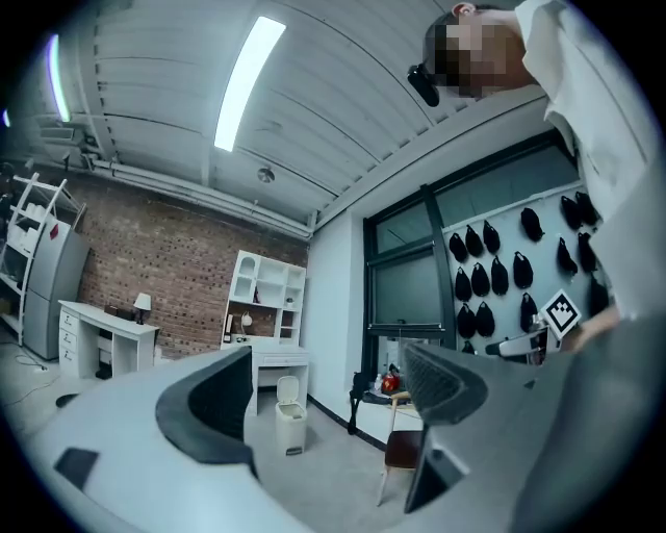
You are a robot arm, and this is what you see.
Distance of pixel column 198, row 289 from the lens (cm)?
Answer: About 172.0 centimeters
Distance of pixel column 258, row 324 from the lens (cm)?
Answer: About 211.1 centimeters
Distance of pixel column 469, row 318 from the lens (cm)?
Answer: About 99.7 centimeters
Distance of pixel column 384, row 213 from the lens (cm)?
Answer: About 203.8 centimeters
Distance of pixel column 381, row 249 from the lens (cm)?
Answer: About 209.3 centimeters
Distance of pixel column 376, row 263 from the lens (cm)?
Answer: About 190.4 centimeters
